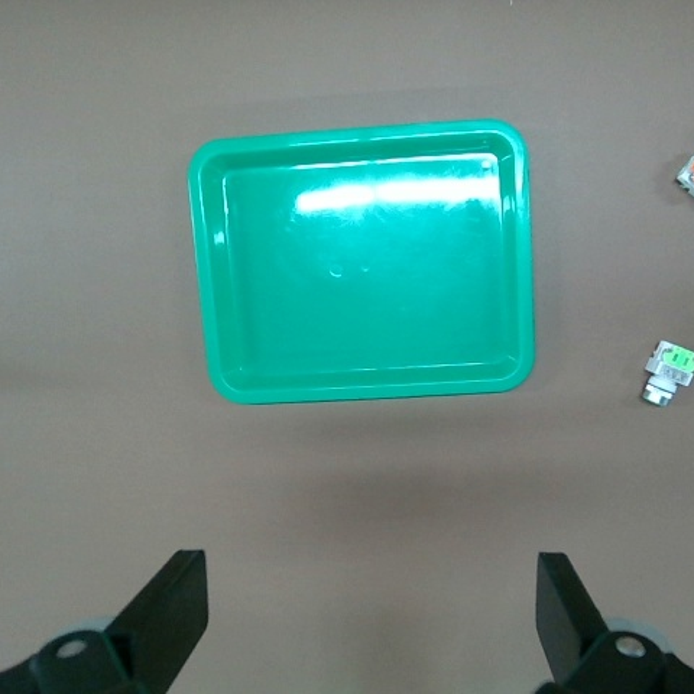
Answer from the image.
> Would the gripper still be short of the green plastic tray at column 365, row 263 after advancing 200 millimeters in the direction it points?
yes
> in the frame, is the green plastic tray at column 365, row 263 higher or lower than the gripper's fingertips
higher
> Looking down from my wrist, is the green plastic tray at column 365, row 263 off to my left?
yes
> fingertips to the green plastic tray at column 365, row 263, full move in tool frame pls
left: 36 millimeters / up: 117 millimeters / forward: 424 millimeters
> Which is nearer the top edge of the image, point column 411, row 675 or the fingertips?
the fingertips
